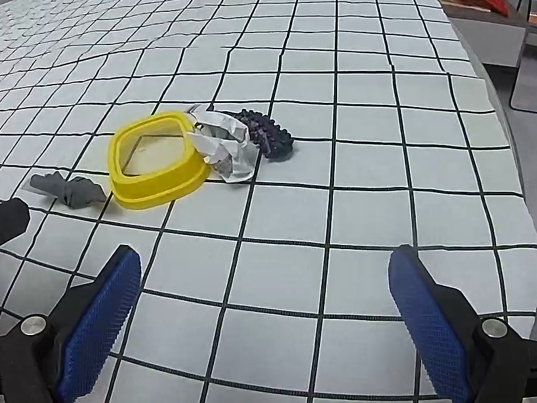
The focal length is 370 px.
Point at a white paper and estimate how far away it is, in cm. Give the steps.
Pixel: (225, 145)
Edges: (189, 108), (254, 171)
Size in the image = √((254 - 189)² + (171 - 108)²) = 91 px
Actual size ≈ 5.2 cm
Distance from the camera = focal length · actual size / size in the image = 370 · 5.2 / 91 = 21.1 cm
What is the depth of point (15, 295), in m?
0.18
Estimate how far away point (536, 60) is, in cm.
112.3
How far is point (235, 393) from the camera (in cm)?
13.6
